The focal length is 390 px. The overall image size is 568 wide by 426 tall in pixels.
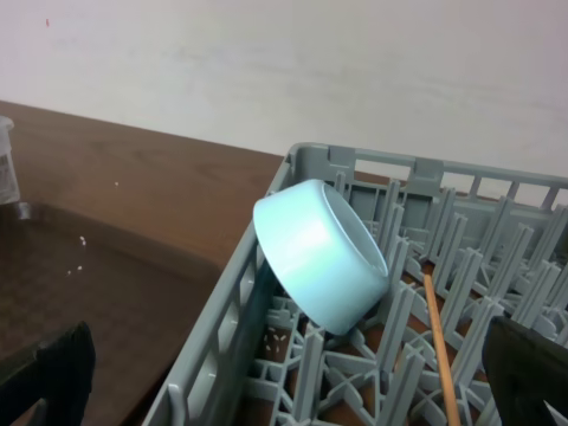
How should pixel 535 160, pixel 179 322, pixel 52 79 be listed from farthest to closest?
pixel 52 79 → pixel 535 160 → pixel 179 322

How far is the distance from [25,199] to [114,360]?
10.70 inches

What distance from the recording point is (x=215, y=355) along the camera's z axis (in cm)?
20.6

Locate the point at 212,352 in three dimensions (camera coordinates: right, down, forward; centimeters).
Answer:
(-3.7, 7.3, 20.1)

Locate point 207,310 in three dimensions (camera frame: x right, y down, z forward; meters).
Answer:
(-0.040, 0.051, 0.202)

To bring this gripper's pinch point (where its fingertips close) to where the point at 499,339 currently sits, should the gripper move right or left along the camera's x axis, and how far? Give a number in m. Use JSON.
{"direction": "right", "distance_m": 0.046}

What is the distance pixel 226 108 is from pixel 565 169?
51.7 centimetres

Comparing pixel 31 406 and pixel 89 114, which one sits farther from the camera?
pixel 89 114

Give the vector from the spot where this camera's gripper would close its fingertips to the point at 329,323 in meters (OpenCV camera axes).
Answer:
(0.029, 0.037, 0.152)

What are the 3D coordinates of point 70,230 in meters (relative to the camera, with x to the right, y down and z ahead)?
(-0.234, 0.019, 0.421)

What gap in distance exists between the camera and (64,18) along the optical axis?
68.1cm

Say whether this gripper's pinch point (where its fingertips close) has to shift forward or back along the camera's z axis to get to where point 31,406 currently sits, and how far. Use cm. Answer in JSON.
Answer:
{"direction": "back", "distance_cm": 2.2}

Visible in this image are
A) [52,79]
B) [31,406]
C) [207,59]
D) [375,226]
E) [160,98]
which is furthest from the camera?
[52,79]

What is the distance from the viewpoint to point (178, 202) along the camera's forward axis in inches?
19.49

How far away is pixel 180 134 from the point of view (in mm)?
705

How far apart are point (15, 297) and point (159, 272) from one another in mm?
119

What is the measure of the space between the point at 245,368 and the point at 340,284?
3.55 inches

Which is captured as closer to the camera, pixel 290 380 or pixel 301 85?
pixel 290 380

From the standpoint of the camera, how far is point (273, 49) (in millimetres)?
582

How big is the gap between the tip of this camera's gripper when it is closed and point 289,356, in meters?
0.198

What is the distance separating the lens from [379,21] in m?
0.519

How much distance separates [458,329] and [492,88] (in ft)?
1.153

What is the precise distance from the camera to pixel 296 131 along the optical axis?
2.062ft

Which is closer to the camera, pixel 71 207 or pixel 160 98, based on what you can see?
pixel 71 207

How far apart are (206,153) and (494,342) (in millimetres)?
603

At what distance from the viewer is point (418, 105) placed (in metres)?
0.549

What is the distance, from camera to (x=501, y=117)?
0.520 metres
